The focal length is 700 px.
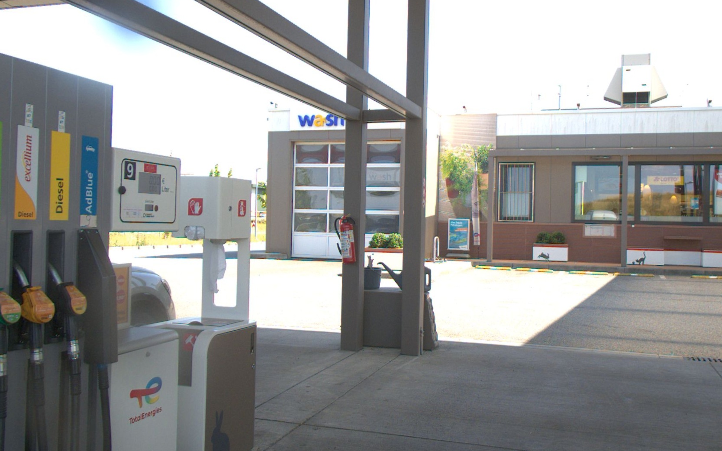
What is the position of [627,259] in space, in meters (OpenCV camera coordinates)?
(7.61, 0.94, 19.72)

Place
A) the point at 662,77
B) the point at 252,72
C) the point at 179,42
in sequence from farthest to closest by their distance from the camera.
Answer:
the point at 662,77, the point at 252,72, the point at 179,42

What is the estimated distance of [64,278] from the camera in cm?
272

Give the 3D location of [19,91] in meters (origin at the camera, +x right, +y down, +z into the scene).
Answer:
(-1.22, -0.46, 2.54)

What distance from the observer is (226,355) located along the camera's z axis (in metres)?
4.00

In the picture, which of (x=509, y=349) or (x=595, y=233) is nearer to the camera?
(x=509, y=349)

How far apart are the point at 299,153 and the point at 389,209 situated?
12.0 ft

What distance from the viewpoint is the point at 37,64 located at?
103 inches

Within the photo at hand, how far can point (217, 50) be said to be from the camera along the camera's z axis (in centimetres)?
481

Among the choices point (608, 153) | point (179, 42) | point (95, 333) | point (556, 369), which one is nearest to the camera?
point (95, 333)

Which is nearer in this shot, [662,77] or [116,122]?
[116,122]

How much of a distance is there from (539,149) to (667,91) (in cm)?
593

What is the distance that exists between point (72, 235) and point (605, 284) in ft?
47.1

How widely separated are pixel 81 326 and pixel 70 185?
20.8 inches

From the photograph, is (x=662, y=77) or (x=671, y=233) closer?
(x=671, y=233)

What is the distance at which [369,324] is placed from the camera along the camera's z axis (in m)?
7.95

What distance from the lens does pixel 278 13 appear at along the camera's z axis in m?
4.11

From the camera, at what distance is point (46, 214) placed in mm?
2706

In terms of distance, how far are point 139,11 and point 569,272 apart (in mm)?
16093

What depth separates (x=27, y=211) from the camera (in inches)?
102

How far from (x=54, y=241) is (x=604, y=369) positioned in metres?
5.55

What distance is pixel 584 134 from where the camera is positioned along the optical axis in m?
20.7

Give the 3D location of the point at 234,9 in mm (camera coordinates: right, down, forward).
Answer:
(-686, -1118, 3807)
